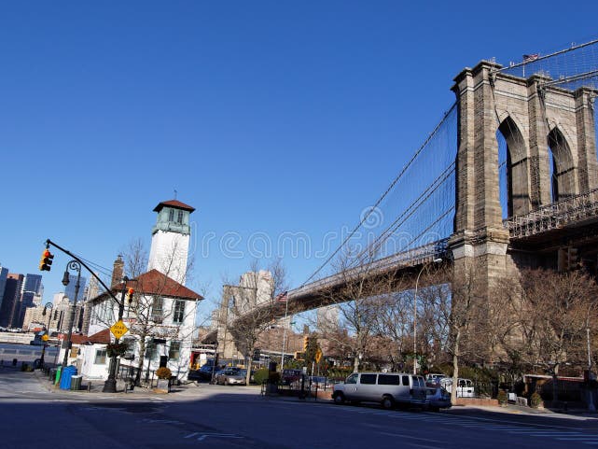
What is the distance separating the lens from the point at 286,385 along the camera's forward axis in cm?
3692

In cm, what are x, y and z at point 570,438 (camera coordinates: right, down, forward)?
(918, 723, 1785)

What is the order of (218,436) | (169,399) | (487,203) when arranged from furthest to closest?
(487,203) > (169,399) > (218,436)

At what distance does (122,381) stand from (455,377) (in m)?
23.1

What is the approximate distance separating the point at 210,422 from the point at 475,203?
1571 inches

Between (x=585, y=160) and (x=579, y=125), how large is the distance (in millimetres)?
4937

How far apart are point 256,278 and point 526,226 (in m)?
27.9

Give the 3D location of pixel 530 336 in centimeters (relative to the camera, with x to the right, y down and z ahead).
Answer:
(1856, 899, 4255)

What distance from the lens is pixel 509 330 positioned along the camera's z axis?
4291cm

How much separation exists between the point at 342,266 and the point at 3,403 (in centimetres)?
3525

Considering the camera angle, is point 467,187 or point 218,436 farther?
point 467,187

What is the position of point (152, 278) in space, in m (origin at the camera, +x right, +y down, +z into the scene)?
(-11.73, 4.35, 43.40)

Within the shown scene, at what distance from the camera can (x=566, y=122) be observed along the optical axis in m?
59.4

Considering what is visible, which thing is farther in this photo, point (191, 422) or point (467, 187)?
point (467, 187)

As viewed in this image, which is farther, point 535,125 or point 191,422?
point 535,125

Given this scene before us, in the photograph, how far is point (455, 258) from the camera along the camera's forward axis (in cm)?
5005

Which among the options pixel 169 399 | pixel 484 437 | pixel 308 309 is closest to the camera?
pixel 484 437

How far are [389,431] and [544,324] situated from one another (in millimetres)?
31724

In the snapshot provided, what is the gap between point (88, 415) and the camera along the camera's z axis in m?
17.0

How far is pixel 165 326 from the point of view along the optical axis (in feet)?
136

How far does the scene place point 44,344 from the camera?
2290 inches

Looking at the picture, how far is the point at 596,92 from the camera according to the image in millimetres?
59385

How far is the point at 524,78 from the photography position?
191 ft
